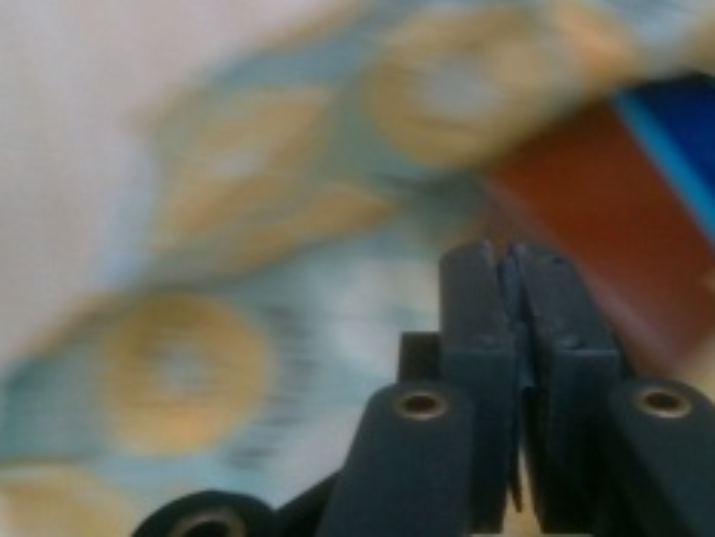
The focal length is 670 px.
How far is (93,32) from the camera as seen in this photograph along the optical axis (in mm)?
273

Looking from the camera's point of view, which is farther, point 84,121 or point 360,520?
point 84,121

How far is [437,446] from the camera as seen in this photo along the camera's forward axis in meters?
0.06

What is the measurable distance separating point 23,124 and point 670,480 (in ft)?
0.85

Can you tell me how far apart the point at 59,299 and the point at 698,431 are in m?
0.21

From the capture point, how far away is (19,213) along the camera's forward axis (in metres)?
0.24

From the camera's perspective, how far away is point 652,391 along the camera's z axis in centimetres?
6.8

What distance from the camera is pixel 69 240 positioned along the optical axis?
0.23 meters

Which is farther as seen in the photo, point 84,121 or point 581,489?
point 84,121

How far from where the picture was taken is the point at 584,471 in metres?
0.07

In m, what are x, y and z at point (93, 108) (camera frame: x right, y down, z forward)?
(-0.096, -0.059, 0.255)

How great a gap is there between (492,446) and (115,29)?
0.25m

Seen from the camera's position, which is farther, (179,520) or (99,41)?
(99,41)

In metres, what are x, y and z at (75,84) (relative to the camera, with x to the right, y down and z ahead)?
(-0.105, -0.069, 0.262)

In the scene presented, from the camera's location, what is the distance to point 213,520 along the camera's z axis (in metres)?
0.06

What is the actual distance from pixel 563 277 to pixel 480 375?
2.3 cm

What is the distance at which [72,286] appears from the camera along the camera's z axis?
227 mm

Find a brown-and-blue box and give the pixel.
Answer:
(664, 210)
